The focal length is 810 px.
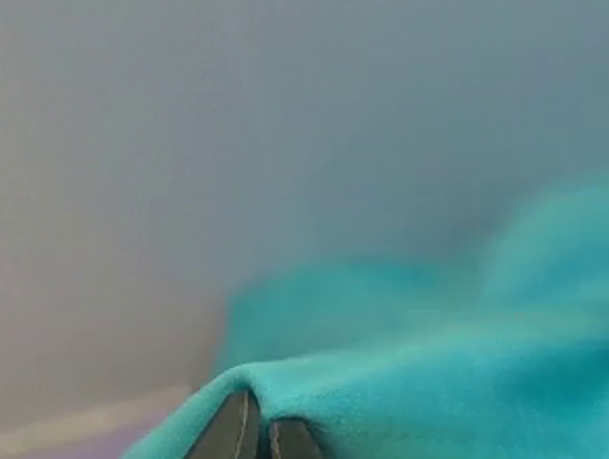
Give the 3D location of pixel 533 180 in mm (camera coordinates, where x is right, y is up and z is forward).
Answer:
(152, 31, 550)

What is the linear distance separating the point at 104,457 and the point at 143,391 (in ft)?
0.22

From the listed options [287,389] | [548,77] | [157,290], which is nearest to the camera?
[287,389]

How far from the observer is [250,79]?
466mm

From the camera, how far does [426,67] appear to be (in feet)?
1.58

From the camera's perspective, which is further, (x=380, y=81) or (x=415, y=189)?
(x=415, y=189)

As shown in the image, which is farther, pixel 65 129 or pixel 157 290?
pixel 157 290

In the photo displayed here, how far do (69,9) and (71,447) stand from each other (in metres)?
0.37

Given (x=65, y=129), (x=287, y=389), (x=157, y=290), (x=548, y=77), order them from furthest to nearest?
(x=157, y=290) > (x=548, y=77) > (x=65, y=129) > (x=287, y=389)

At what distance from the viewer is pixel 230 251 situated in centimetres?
54.5

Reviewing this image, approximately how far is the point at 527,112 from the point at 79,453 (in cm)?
42.5

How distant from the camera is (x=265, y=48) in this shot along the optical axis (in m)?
0.46

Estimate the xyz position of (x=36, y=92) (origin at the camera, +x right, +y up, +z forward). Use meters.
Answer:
(-0.146, 0.074, 0.444)

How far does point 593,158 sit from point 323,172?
0.591 ft

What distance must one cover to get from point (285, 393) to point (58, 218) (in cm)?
39.7

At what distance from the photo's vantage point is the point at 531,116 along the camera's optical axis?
0.52 metres

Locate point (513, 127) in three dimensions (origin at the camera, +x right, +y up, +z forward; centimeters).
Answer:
(12.9, 6.2, 52.0)

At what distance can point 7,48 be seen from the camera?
1.397ft

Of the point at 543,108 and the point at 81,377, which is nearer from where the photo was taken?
the point at 543,108

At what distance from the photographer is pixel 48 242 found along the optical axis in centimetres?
51.1

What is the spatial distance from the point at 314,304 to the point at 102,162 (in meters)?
0.18

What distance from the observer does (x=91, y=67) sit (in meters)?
0.44

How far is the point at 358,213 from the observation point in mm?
542
